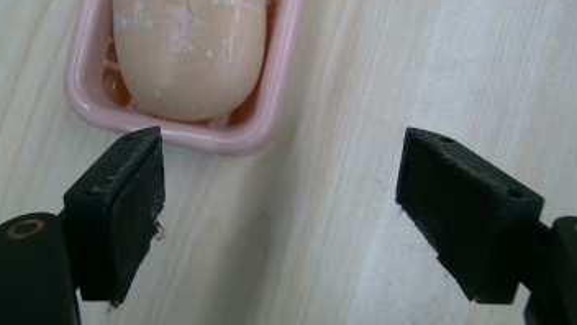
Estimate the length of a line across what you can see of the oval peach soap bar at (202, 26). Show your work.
Actual size ≈ 5.5 cm
Edges: (113, 26), (264, 26)
Size in the image = 264 - 113 = 151 px
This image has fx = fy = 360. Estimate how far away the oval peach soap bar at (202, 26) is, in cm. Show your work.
Distance from the camera = focal length × actual size / size in the image = 360 × 5.5 / 151 = 13.1 cm
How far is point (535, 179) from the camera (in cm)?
15.5
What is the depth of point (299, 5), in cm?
13.5
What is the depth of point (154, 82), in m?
0.126
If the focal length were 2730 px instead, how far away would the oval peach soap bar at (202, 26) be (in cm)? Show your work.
Distance from the camera = focal length × actual size / size in the image = 2730 × 5.5 / 151 = 99.4 cm
